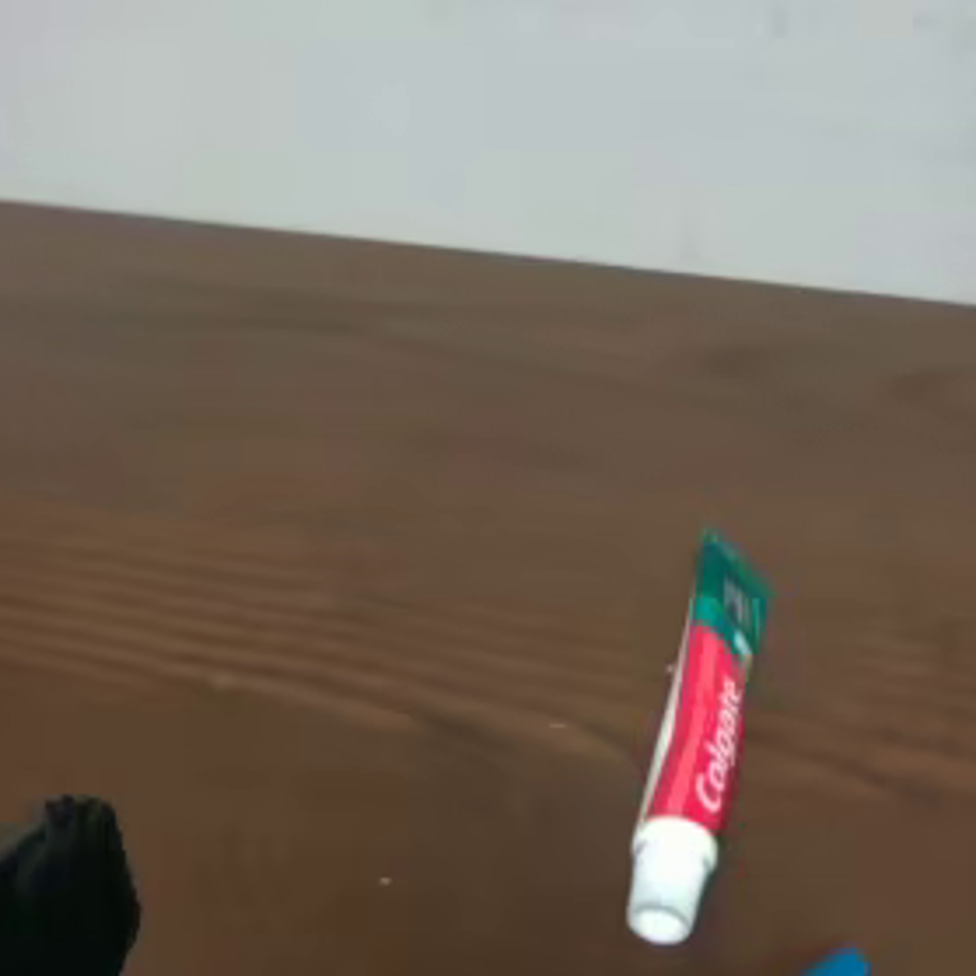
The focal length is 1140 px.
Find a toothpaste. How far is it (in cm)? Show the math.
Position in the image: (697, 743)
Edges: (659, 733), (741, 751)
Size in the image = √((741 − 659)² + (751 − 733)²) = 84 px
Real size ≈ 2.3 cm
Depth = focal length × real size ÷ size in the image = 1140 × 2.3 ÷ 84 = 31.2 cm
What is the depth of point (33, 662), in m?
0.346
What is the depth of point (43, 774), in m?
0.309
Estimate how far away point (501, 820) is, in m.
0.306
